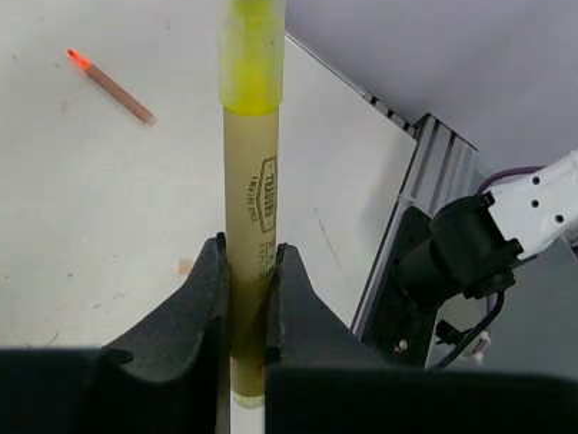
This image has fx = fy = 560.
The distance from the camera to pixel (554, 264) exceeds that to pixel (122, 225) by 30.0 cm.
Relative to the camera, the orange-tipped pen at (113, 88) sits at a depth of 53.5 cm.
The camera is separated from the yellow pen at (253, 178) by 11.0 cm.
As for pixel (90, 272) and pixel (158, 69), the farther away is pixel (158, 69).
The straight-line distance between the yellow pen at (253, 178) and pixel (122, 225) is 39.2 cm.
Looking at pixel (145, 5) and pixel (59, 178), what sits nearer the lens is pixel (59, 178).
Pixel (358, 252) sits 60.3 cm from the camera.
